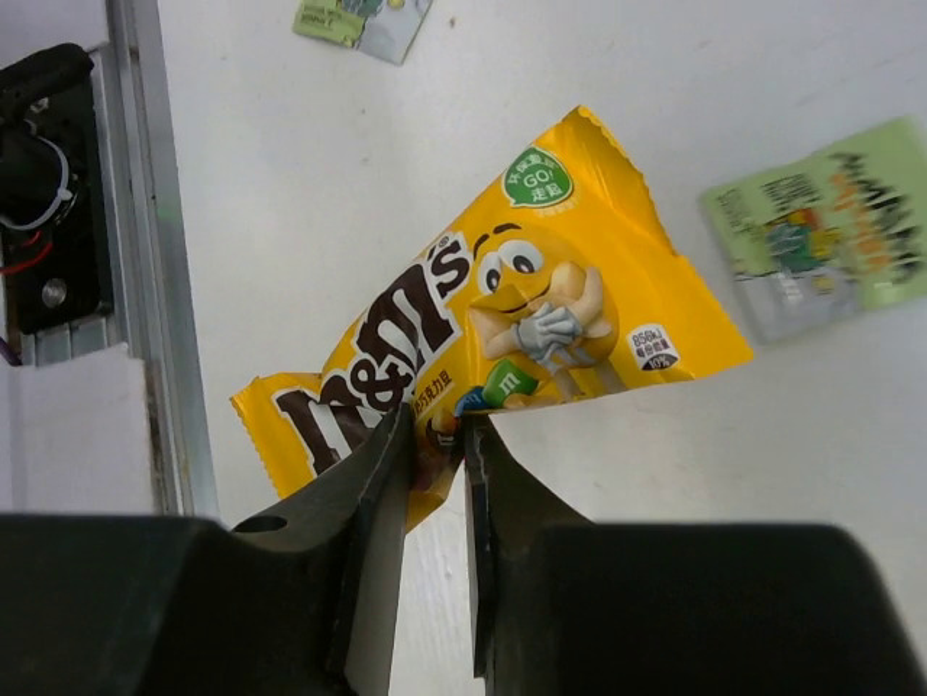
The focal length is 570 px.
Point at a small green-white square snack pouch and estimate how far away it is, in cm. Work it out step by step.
Position in the image: (821, 232)
Edge pixels: (808, 158), (865, 309)
Size in pixels = sqrt((865 - 808)^2 + (309 - 158)^2) = 161 px
Real size ≈ 8.1 cm
Distance = focal length * real size / size in pixels = 570 * 8.1 / 161 = 28.7 cm
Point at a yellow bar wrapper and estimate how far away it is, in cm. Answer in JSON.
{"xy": [555, 296], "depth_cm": 11.5}
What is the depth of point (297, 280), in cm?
34.8
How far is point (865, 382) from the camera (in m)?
0.269
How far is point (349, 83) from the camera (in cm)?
36.0
